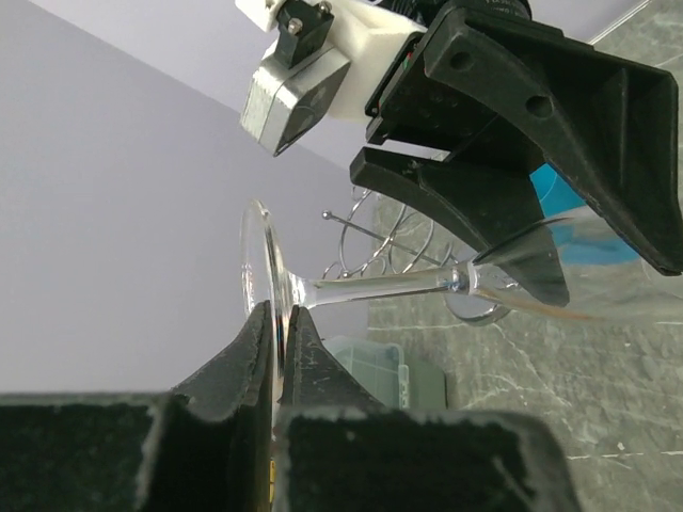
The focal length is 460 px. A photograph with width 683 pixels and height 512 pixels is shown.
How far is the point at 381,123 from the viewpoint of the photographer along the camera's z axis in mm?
219

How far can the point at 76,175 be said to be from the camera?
72.1 centimetres

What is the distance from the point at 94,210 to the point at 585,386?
29.20 inches

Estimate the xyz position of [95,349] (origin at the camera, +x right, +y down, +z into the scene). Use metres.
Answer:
(-0.360, 0.137, 0.643)

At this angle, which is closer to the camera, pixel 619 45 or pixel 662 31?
pixel 662 31

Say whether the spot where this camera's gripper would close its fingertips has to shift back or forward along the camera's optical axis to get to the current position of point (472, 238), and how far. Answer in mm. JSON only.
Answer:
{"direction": "forward", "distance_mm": 81}

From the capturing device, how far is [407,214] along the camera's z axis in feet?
3.268

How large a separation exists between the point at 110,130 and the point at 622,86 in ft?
2.651

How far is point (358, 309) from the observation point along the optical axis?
0.978 metres

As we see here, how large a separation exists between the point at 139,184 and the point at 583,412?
741 mm

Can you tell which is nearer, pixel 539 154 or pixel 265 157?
pixel 539 154

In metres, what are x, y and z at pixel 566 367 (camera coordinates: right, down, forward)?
(0.278, 0.139, 0.593)

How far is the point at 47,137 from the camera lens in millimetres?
715

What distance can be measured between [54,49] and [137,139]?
0.209 metres

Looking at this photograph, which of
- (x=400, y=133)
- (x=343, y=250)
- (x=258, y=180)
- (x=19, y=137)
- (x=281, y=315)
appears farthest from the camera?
(x=343, y=250)

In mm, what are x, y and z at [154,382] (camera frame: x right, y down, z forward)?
(-284, 192, 674)

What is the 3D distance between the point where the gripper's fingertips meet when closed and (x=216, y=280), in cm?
68.3

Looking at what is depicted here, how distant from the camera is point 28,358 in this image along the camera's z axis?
1.936ft

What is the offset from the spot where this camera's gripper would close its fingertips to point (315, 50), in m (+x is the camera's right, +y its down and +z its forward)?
(0.007, -0.102, 0.040)

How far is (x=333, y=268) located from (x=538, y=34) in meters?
0.816

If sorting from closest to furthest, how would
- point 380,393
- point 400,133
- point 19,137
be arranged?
point 400,133 < point 380,393 < point 19,137

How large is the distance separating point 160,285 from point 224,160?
30.2cm

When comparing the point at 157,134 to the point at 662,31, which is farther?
the point at 157,134

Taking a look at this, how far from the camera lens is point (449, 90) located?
20.0 centimetres

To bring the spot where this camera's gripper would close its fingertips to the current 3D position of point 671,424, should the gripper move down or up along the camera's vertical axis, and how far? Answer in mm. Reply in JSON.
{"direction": "down", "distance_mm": 150}

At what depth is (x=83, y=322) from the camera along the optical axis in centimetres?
64.7

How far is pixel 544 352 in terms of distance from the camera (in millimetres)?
623
